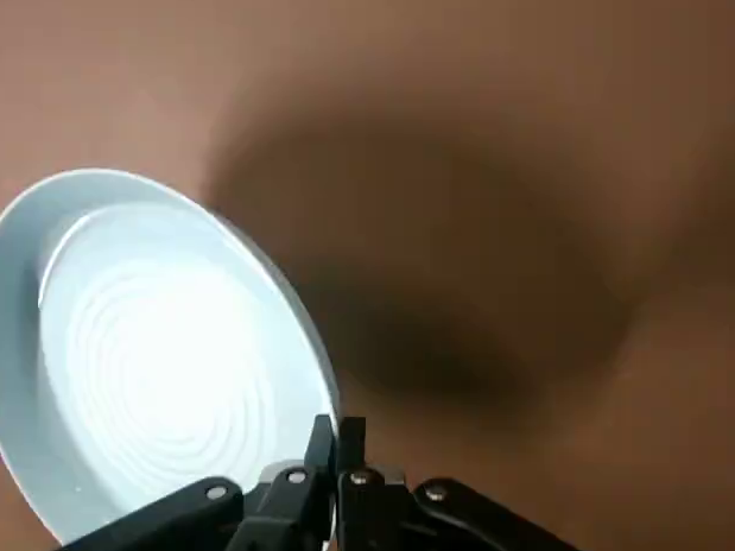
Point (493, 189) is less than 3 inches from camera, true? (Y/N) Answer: N
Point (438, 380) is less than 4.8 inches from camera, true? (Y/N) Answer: N
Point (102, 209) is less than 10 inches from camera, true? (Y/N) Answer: Y
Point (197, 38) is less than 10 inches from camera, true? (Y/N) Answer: Y
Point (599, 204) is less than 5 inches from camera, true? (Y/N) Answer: N
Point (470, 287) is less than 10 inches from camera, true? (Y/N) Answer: Y
